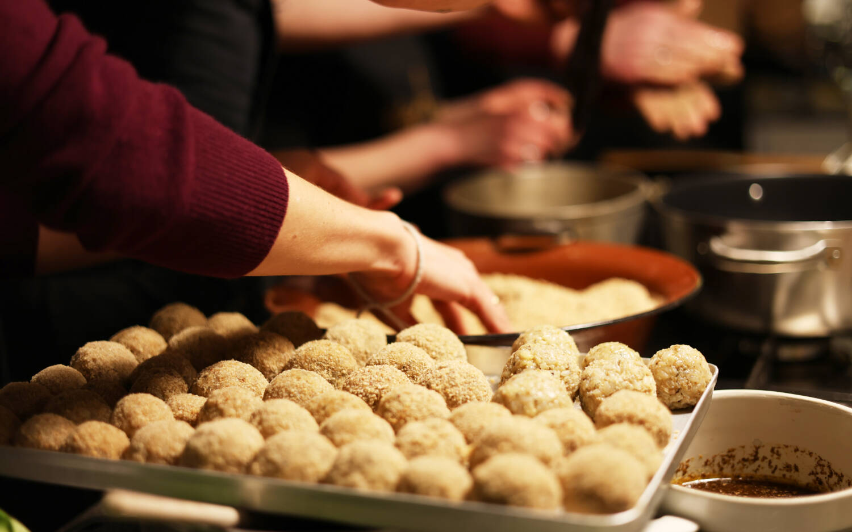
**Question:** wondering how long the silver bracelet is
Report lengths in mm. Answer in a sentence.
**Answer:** The real-world length of the silver bracelet comes to approximately 69 millimetres.

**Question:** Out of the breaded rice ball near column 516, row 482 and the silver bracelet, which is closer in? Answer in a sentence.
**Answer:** Looking at the breaded rice ball near column 516, row 482 and the silver bracelet, what sits nearer the lens is the breaded rice ball.

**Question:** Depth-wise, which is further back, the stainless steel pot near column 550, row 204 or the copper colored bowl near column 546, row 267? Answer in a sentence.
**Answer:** In this photo, of the stainless steel pot near column 550, row 204 and the copper colored bowl near column 546, row 267, the more distant one is the stainless steel pot.

